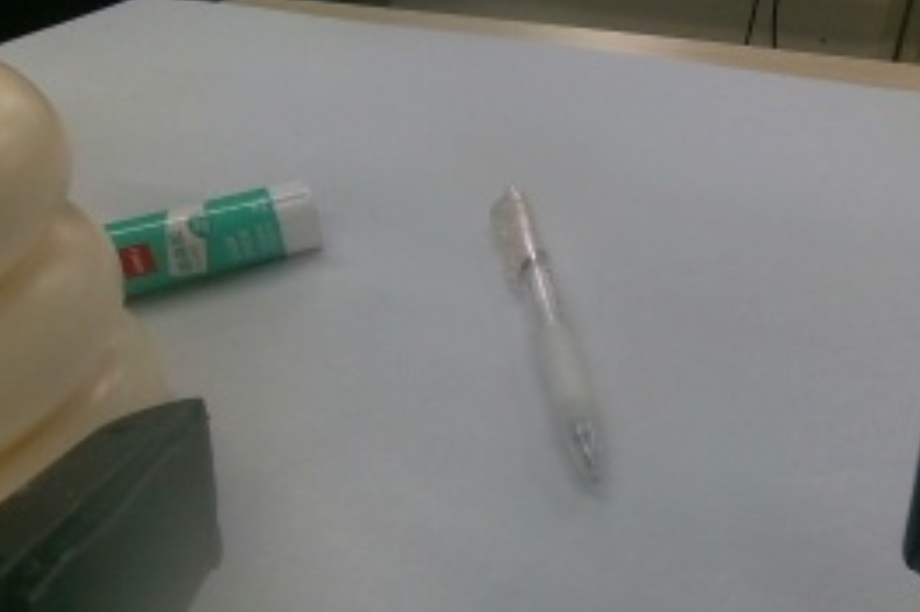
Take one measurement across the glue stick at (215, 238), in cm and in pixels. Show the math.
True size ≈ 2.6 cm
Edges: (206, 201), (225, 276)
Size in the image = √((225 − 206)² + (276 − 201)²) = 77 px
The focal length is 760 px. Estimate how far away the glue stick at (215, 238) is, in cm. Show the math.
Depth = focal length × true size ÷ size in the image = 760 × 2.6 ÷ 77 = 25.7 cm
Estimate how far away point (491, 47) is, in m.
0.443
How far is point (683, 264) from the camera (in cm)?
25.6
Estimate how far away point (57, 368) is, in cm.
15.9
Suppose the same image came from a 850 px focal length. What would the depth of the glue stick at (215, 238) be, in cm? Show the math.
Depth = focal length × true size ÷ size in the image = 850 × 2.6 ÷ 77 = 28.7 cm
